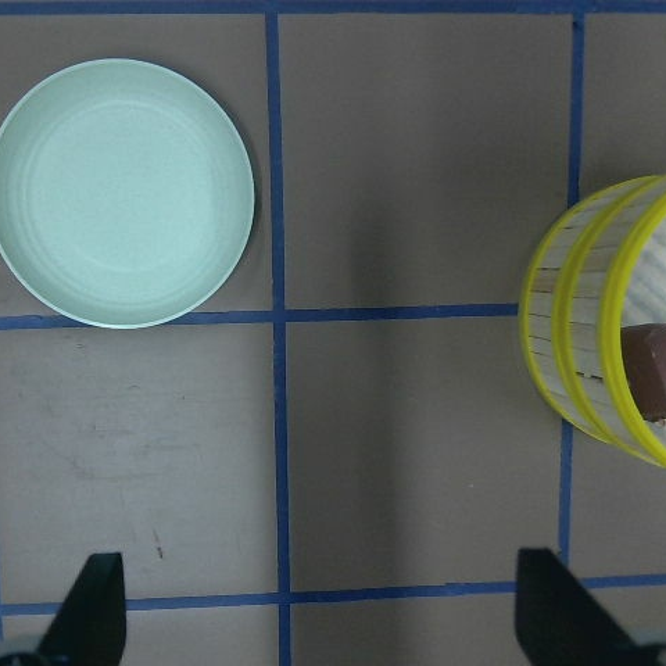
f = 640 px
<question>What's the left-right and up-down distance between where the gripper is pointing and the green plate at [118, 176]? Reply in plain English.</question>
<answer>128 millimeters to the left and 144 millimeters up, then it's aligned.</answer>
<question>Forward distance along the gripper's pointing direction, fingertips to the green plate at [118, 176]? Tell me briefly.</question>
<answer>Looks like 358 millimeters.</answer>
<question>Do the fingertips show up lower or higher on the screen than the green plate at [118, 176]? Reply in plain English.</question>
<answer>In the image, the fingertips appear lower than the green plate at [118, 176].</answer>
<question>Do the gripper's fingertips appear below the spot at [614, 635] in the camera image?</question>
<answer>No.</answer>
